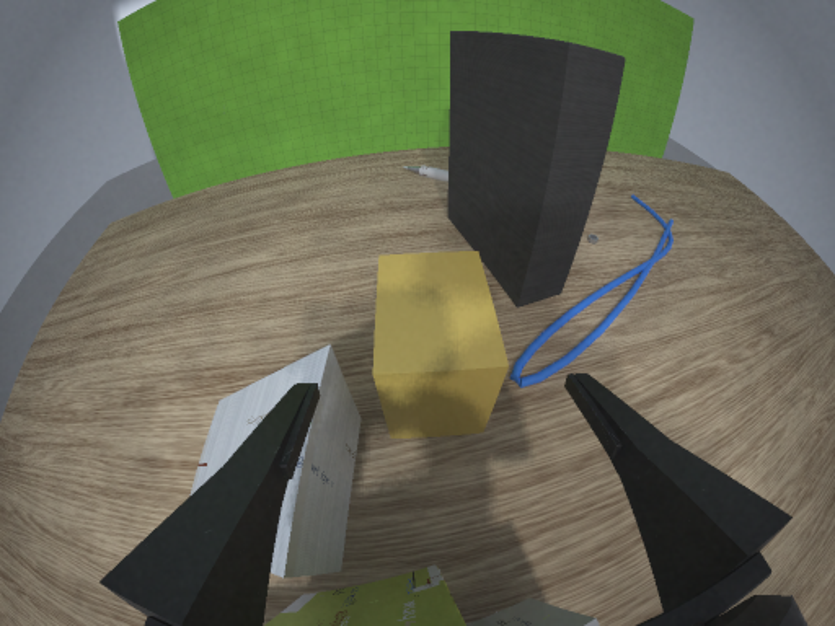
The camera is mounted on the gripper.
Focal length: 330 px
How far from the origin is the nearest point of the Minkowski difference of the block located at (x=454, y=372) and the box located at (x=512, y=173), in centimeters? approximately 4.4cm
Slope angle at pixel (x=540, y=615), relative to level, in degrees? approximately 90 deg
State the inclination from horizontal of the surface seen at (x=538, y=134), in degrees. approximately 90 deg
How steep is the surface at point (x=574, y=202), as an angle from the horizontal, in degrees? approximately 90 deg
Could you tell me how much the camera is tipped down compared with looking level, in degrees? approximately 48 deg
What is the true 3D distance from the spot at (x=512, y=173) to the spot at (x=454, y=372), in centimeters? approximately 13.3cm
